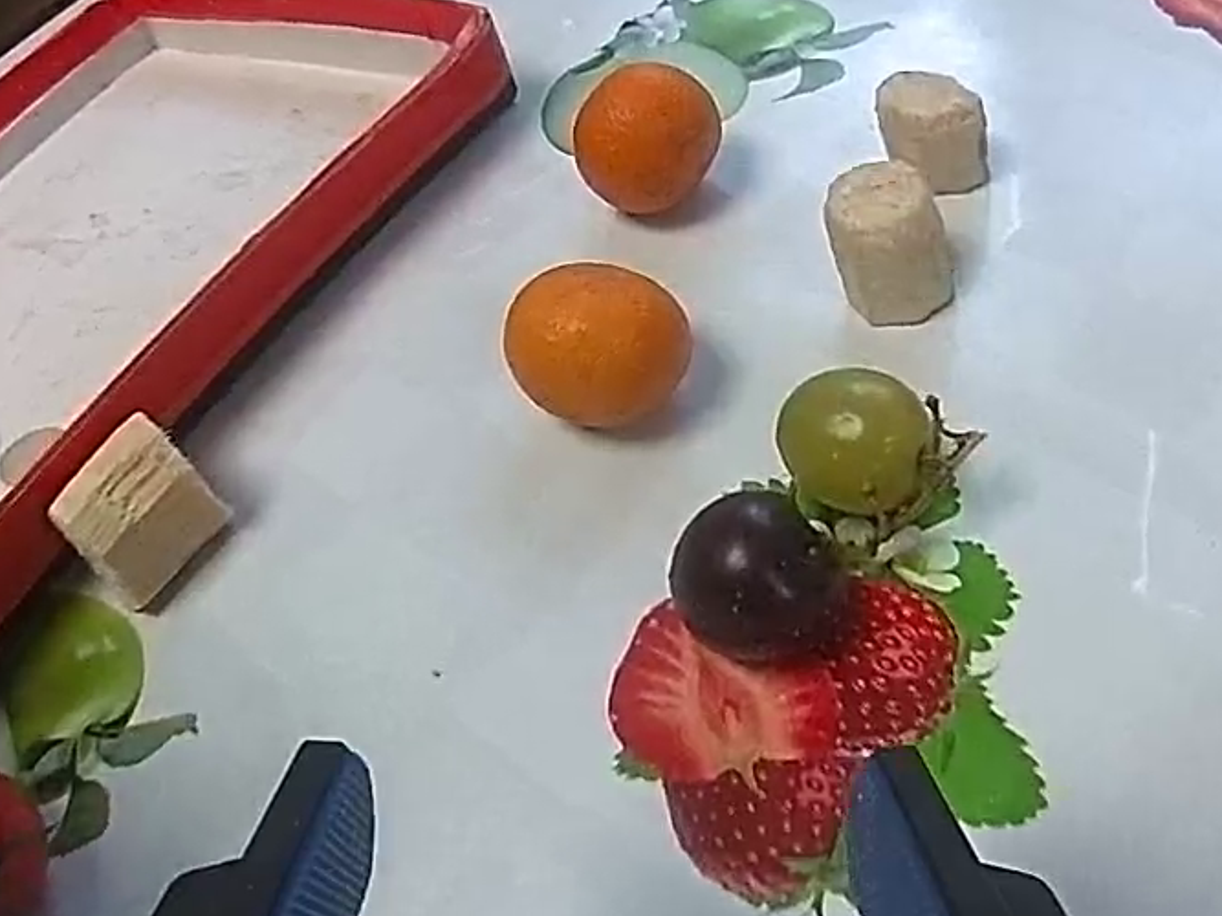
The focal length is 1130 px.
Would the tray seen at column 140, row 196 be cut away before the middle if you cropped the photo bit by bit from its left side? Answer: Yes
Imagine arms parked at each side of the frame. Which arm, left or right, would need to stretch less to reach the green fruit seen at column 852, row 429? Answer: Right
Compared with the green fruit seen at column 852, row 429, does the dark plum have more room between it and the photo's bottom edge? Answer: No
